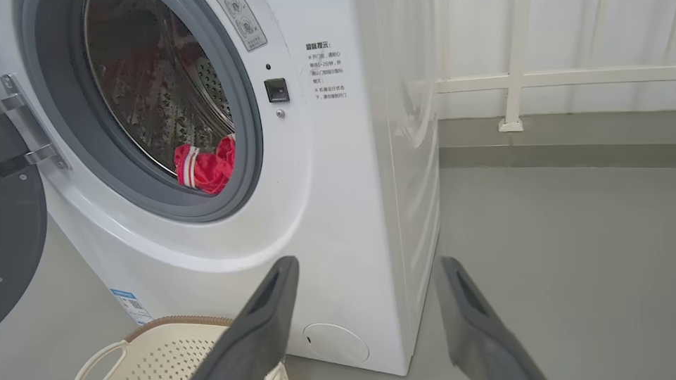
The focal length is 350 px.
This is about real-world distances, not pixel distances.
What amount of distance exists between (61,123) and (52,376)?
0.517 meters

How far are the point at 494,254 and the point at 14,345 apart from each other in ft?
3.448

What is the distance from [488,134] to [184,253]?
0.855 metres

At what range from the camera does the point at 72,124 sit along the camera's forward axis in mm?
477

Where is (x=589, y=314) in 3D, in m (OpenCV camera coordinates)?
(0.415, 0.205, 0.532)

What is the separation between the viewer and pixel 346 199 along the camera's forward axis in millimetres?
353

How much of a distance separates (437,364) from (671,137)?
33.07 inches

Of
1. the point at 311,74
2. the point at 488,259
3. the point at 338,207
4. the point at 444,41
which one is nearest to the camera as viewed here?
the point at 311,74

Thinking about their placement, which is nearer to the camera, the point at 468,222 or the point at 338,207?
the point at 338,207

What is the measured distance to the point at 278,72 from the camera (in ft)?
1.074

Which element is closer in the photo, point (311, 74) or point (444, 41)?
point (311, 74)

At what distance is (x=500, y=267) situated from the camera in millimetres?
659

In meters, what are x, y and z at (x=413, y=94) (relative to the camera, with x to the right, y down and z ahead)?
(0.095, -0.118, 0.433)

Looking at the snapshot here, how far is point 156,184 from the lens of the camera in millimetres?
528

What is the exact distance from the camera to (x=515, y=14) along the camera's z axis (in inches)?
33.32

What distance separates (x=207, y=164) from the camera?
0.539 meters

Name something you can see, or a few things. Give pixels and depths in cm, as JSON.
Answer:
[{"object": "white railing", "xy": [609, 74], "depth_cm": 85.7}]

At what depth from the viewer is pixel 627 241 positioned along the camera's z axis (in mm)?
644
